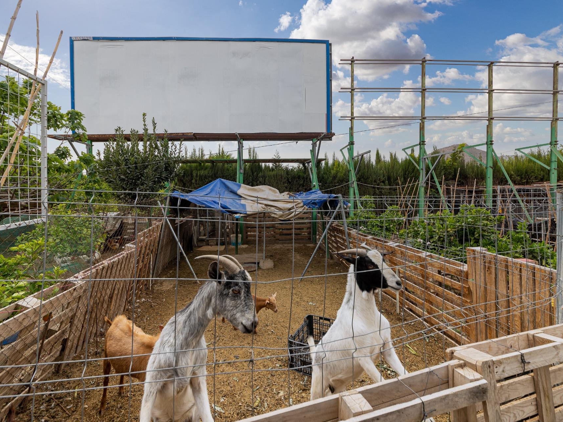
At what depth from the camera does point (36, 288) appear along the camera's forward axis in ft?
11.2

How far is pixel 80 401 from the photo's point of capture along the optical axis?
352 cm

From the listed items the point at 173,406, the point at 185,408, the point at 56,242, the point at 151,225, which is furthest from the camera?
the point at 151,225

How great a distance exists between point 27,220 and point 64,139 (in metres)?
2.52

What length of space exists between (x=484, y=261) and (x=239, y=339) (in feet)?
12.6

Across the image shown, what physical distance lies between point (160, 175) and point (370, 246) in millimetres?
7389

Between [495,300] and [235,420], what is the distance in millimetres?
3257

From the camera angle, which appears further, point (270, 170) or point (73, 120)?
point (270, 170)

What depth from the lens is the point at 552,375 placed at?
1949 mm

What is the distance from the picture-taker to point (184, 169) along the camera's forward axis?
1535 centimetres

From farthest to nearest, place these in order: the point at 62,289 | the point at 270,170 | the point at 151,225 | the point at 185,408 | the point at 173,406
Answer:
the point at 270,170
the point at 151,225
the point at 62,289
the point at 185,408
the point at 173,406

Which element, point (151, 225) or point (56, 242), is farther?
point (151, 225)

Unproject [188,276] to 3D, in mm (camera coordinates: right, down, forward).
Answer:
(-2666, 1877, 9168)

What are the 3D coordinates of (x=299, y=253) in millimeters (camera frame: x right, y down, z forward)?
(691, 1624, 12151)

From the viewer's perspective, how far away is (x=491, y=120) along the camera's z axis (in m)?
13.4

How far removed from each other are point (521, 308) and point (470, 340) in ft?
3.12

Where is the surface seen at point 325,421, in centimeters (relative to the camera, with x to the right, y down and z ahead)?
(22, 106, 159)

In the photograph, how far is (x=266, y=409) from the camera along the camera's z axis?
11.6 ft

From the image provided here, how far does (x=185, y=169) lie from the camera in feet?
50.8

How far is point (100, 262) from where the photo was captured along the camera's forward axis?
5.18 meters

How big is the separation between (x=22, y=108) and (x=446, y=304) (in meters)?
7.13

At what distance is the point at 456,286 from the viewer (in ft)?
14.8

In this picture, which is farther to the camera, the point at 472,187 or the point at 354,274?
the point at 472,187
